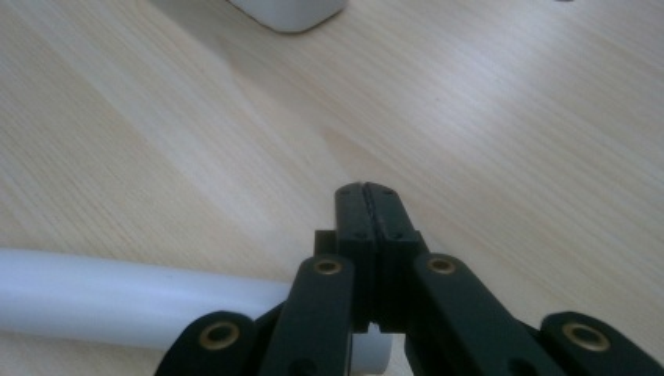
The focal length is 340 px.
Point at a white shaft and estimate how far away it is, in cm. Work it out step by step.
Location: (72, 296)
Edges: (135, 345), (145, 265)
Size in pixels = √((145 − 135)² + (345 − 265)²) = 81 px
True size ≈ 2.4 cm
Distance = focal length × true size / size in pixels = 340 × 2.4 / 81 = 10.1 cm
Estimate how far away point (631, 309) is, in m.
0.15
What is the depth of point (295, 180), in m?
0.16
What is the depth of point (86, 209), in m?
0.14
